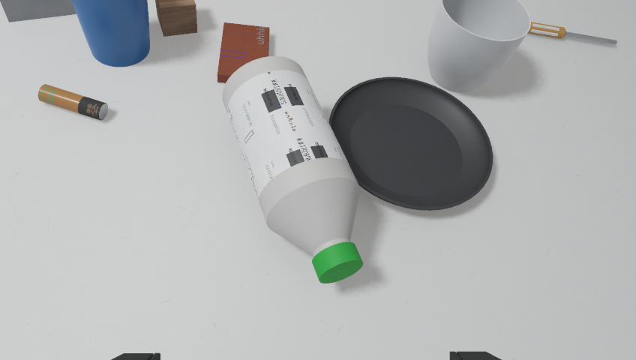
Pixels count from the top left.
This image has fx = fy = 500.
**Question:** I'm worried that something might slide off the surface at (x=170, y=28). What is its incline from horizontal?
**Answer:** 90 deg

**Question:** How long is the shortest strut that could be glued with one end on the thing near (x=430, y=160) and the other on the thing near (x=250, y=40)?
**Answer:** 6.4 cm

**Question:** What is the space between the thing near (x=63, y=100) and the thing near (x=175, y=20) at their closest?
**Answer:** 9.9 cm

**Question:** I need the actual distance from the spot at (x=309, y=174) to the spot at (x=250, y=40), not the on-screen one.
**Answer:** 19.8 cm

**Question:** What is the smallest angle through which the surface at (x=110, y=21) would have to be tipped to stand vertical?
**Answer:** 2 deg

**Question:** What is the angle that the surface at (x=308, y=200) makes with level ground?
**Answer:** 39 deg

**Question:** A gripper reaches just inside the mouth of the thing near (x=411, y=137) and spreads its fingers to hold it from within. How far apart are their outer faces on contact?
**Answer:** 13.4 cm

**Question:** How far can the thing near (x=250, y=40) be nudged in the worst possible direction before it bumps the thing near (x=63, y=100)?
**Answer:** 9.2 cm

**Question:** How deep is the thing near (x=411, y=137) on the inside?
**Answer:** 1.4 cm

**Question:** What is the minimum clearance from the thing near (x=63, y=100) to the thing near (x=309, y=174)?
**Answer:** 9.2 cm

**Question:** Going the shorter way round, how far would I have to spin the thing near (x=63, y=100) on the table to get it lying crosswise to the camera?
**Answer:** 15 deg

